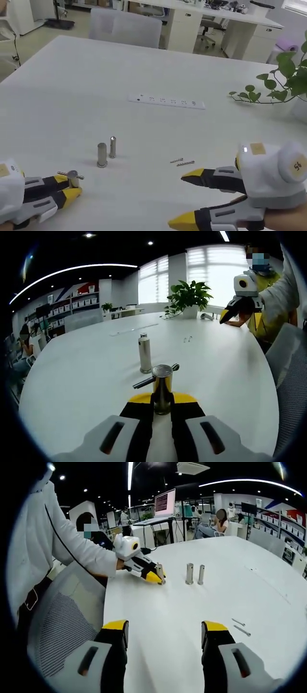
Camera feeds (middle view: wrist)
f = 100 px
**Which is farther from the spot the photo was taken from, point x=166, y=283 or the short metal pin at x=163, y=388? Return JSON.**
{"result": "point x=166, y=283"}

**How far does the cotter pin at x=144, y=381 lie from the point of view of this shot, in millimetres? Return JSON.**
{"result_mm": 86}

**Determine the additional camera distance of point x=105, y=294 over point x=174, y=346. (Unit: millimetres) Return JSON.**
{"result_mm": 3697}

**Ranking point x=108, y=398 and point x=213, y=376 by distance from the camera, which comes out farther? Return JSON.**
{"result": "point x=213, y=376"}

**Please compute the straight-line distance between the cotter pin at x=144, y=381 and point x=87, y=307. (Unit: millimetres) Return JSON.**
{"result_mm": 5221}

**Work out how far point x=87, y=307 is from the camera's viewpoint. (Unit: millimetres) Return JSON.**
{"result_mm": 3540}

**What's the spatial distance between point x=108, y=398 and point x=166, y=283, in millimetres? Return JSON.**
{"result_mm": 3368}

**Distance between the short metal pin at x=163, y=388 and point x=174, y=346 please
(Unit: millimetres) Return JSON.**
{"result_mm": 212}

